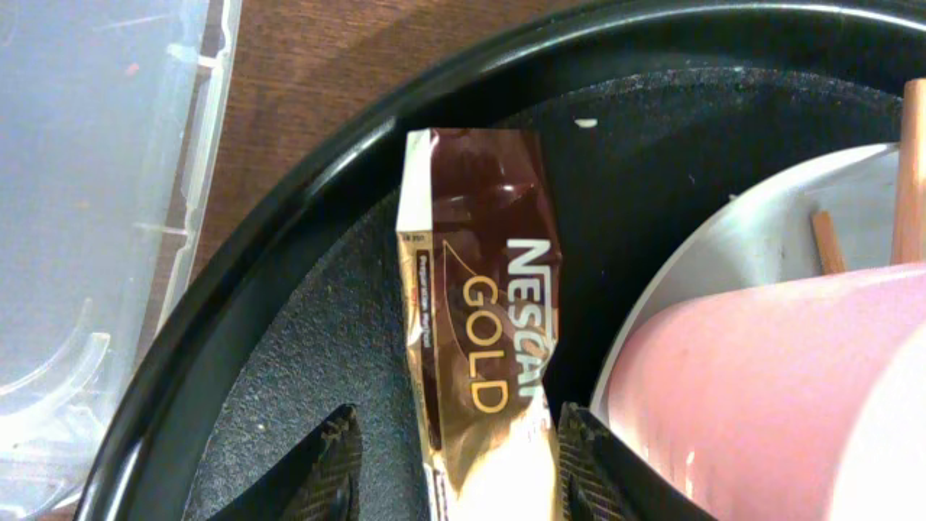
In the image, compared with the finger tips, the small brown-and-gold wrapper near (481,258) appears higher.
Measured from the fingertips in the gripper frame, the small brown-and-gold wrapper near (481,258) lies 0.2 inches right, 1.1 inches up and 0.9 inches forward.
